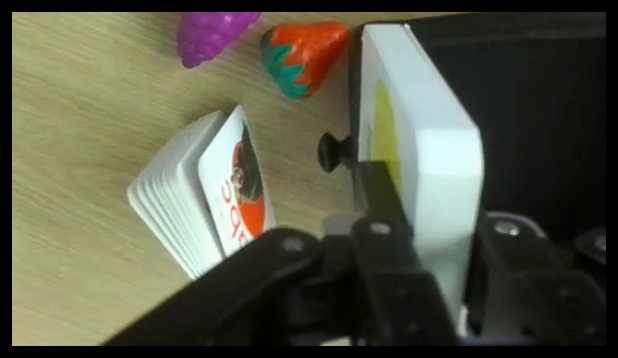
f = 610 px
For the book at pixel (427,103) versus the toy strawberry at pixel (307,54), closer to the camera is the book.
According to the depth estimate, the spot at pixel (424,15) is 0.357 m from the camera.
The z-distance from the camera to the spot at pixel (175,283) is 0.460 m.
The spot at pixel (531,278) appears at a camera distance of 0.105 m.
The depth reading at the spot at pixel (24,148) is 0.423 m.
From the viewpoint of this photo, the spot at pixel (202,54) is 0.351 m away.
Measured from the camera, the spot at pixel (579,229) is 0.390 m away.
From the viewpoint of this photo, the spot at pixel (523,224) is 0.132 m away.
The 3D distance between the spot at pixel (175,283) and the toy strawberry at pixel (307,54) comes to 0.216 m.
